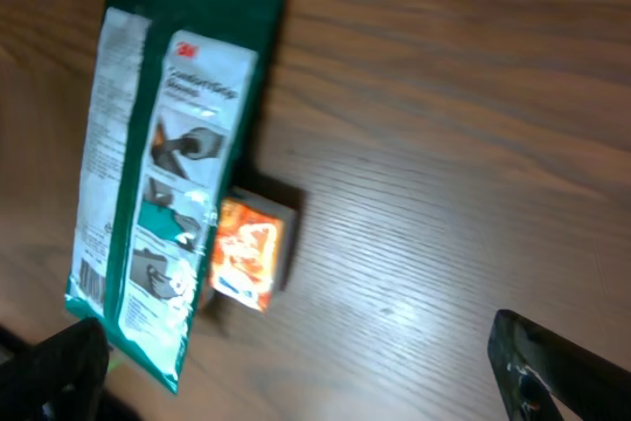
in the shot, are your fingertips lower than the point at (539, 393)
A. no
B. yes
A
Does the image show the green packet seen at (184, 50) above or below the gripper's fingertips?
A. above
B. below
A
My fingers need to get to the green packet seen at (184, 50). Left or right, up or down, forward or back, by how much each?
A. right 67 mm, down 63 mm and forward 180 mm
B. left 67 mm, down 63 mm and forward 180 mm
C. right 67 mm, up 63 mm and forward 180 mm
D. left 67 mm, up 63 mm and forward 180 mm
D
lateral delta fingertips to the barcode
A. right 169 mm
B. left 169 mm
B
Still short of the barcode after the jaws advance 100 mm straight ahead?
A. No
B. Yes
B
